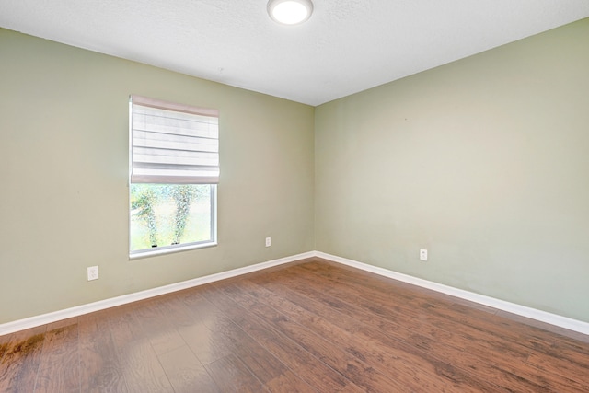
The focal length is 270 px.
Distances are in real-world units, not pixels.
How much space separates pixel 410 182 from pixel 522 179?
102 centimetres

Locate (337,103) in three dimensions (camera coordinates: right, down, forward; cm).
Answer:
(63, -137, 400)

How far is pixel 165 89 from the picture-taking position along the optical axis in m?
2.91

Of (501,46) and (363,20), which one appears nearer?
(363,20)

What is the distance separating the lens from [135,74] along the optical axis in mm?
2721

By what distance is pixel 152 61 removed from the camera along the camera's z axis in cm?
272

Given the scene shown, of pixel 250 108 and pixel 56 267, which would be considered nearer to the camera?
pixel 56 267

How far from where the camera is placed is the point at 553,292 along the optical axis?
89.2 inches

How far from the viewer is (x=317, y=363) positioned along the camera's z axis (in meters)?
1.78

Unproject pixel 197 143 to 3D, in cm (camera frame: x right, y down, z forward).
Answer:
(-111, -61, 311)

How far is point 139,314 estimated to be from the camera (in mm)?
2441

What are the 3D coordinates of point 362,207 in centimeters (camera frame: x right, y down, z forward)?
(93, 15, 373)

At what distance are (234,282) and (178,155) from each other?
1595 millimetres

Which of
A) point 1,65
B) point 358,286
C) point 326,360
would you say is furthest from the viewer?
point 358,286

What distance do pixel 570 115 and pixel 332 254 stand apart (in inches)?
117

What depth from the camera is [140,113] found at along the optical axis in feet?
8.94

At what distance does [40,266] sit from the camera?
89.9 inches

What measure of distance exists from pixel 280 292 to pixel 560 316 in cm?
245

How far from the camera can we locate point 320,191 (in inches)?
169

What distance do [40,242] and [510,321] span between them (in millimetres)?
4020

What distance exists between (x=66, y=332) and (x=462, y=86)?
417 cm

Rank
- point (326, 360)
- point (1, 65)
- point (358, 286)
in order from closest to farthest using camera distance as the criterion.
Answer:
1. point (326, 360)
2. point (1, 65)
3. point (358, 286)

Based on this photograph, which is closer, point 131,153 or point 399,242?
point 131,153
